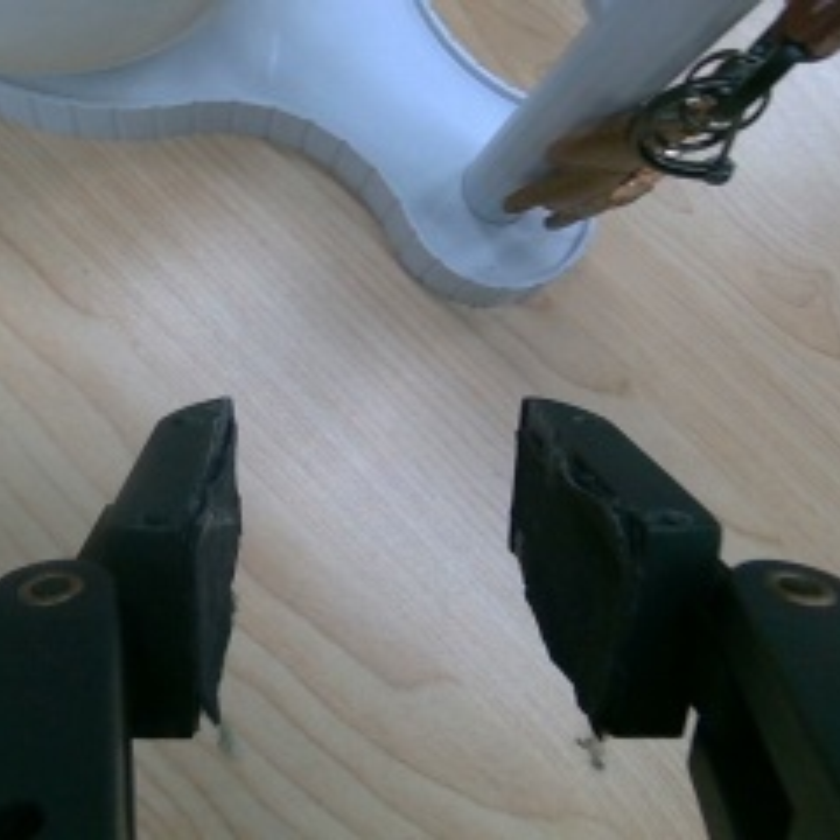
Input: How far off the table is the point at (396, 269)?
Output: Approximately 0.0 centimeters.
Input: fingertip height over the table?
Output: Approximately 9.0 centimeters.
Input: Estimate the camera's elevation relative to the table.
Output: Approximately 19.9 centimeters.
